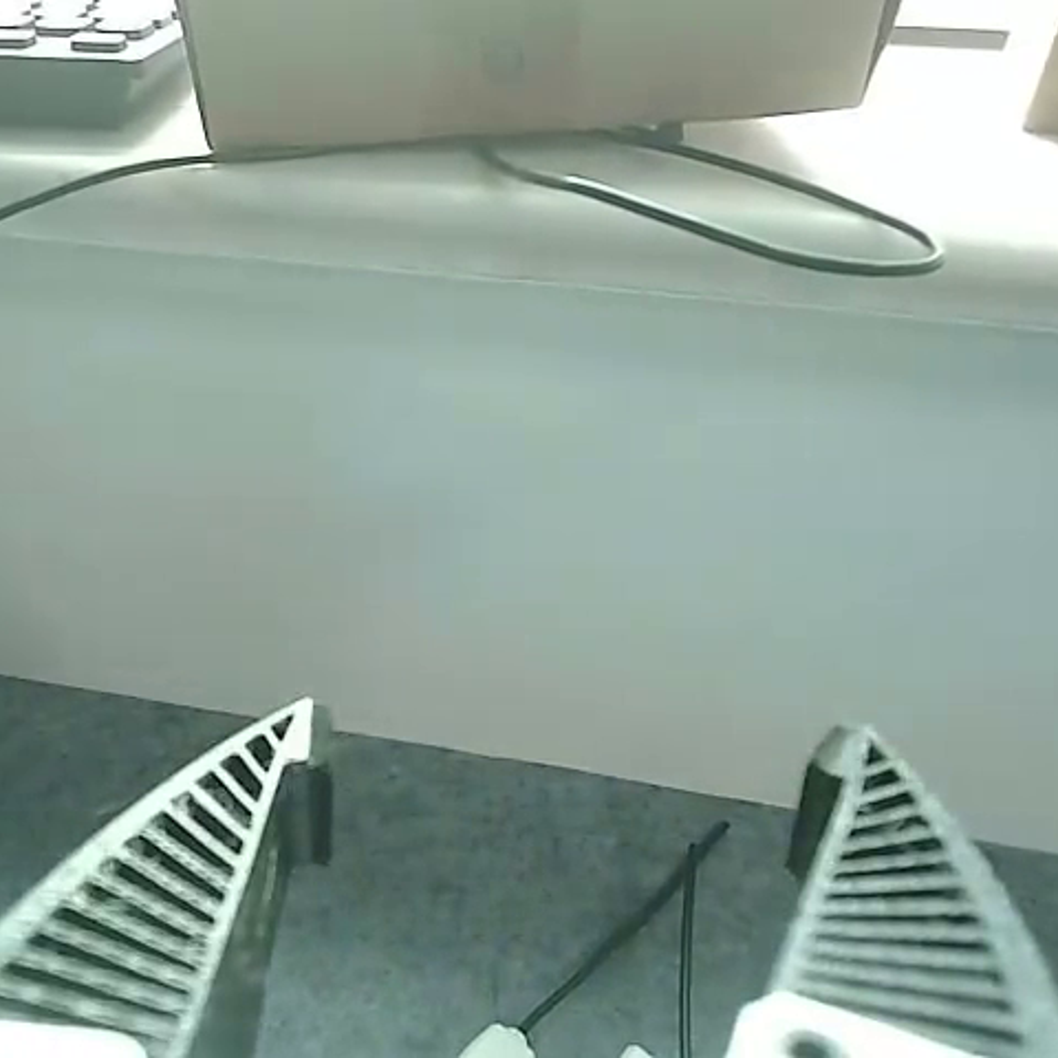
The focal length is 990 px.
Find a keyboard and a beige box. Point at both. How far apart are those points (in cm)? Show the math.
Keyboard: pixel (78, 65), depth ≈ 27.5 cm
Beige box: pixel (287, 71), depth ≈ 25.5 cm
Offset in the image plane ≈ 6.1 cm
Depth offset = 27.5 - 25.5 = 2.0 cm
Total distance = √(offset in the image plane² + depth offset²) = √(6.1² + 2.0²) = 6.4 cm
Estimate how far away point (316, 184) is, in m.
0.264
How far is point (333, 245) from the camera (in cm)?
27.1
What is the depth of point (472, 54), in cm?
25.0
